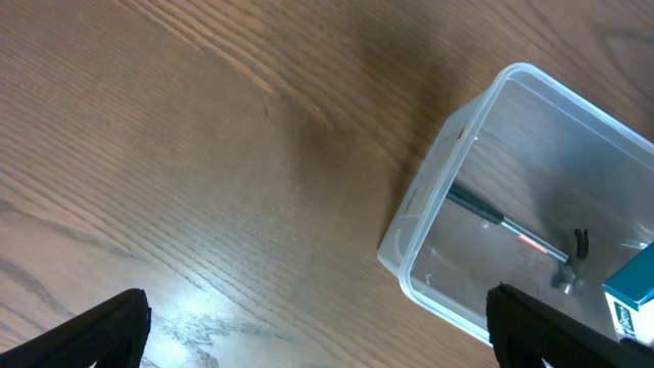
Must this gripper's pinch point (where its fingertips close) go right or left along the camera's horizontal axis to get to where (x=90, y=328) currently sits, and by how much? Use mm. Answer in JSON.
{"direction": "left", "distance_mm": 51}

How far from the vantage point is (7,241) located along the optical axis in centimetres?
26.7

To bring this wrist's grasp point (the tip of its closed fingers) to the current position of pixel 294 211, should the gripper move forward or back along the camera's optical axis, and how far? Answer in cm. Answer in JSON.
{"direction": "forward", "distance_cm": 20.7}

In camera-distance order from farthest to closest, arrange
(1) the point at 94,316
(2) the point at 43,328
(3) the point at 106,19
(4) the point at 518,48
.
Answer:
(4) the point at 518,48
(3) the point at 106,19
(2) the point at 43,328
(1) the point at 94,316

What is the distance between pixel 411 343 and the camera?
31.0cm

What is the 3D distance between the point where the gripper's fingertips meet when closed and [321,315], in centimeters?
22.1

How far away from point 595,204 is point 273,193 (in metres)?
0.34

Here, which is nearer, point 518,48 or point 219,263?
point 219,263

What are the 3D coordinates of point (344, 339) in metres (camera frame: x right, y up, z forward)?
(0.014, -0.141, 0.301)

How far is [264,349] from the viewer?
29.1 cm

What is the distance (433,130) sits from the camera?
32.8cm

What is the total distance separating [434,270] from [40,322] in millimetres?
341

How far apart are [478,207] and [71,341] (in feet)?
1.08

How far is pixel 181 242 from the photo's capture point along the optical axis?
0.941ft

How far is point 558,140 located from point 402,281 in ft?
0.85

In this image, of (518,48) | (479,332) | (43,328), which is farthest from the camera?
(518,48)

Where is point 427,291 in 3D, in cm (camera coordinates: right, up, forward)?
(9.3, -10.2, 31.6)

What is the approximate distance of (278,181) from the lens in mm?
302

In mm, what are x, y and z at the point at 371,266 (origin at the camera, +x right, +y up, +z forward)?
(39, -76, 309)

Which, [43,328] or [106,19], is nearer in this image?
[43,328]

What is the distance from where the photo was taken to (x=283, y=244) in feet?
0.98

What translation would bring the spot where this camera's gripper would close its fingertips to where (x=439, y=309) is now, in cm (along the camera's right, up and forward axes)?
(7.5, -5.0, 12.8)

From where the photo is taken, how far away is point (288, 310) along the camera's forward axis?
11.65 inches

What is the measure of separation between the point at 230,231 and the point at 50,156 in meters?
0.16

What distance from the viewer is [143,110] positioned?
28.9cm

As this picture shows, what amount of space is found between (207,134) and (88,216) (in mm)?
120

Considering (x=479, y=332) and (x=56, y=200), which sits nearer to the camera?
(x=479, y=332)
